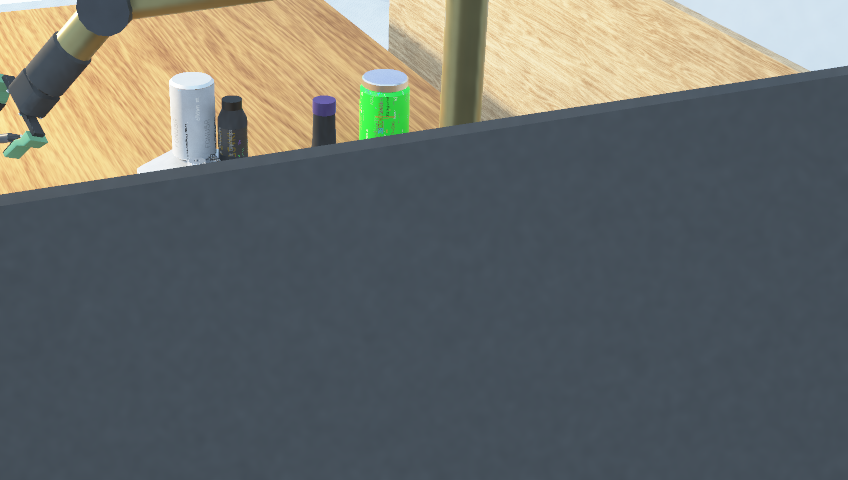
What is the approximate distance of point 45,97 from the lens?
156.0 centimetres

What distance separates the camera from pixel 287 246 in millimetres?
1168

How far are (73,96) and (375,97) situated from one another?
0.634 meters

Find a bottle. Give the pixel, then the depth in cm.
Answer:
(232,129), 210.4 cm

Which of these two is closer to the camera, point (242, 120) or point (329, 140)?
point (329, 140)

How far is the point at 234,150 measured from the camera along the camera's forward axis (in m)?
2.120

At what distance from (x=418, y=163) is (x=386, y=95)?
116.3 cm

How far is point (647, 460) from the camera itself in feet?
4.821

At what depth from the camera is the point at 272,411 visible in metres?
1.234

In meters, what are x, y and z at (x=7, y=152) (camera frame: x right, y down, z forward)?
(-0.462, -0.097, 1.582)

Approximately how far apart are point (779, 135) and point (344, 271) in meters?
0.449

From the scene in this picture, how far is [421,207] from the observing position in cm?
120.9

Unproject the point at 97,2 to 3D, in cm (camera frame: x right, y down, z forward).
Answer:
(-34.1, -24.8, 149.0)

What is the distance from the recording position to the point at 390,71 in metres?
2.386

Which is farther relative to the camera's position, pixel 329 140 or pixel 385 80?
pixel 385 80

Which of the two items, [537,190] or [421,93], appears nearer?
[537,190]

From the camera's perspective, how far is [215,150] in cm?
215.6

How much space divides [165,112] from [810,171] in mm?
1460
